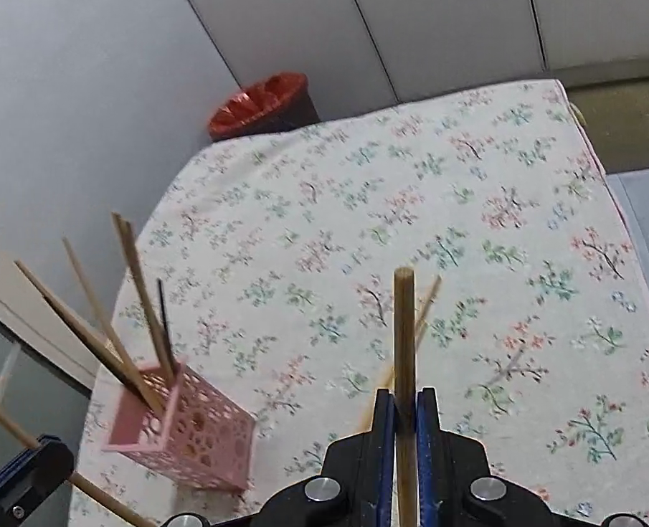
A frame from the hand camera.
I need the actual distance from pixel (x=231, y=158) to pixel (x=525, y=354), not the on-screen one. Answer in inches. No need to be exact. 21 inches.
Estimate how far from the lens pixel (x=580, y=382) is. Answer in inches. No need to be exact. 10 inches.
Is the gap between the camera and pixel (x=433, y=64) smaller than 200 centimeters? Yes.
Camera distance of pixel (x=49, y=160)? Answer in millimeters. 648 millimeters.
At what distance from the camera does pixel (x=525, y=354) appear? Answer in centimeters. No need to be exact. 29 centimeters.
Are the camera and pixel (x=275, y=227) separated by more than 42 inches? No.
